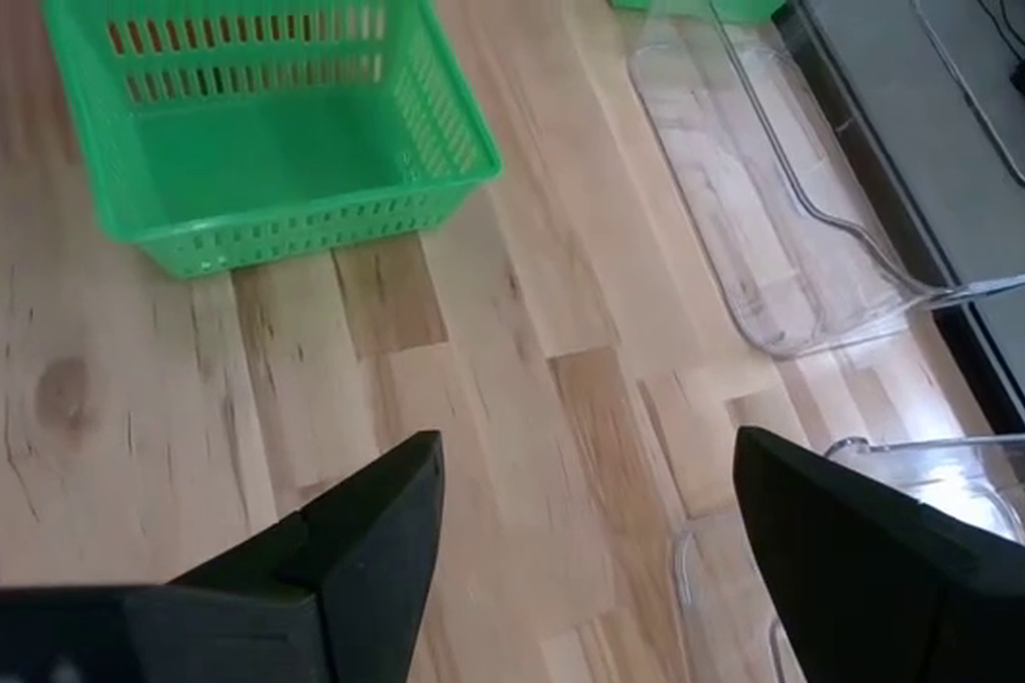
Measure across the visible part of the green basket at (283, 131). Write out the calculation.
Real size ≈ 15.0 cm
Opposite edges: (82, 146), (458, 67)
Size in pixels = √((458 − 82)² + (146 − 67)²) = 384 px
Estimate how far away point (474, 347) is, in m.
0.299
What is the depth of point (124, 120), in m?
0.269
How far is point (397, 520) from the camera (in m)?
0.077
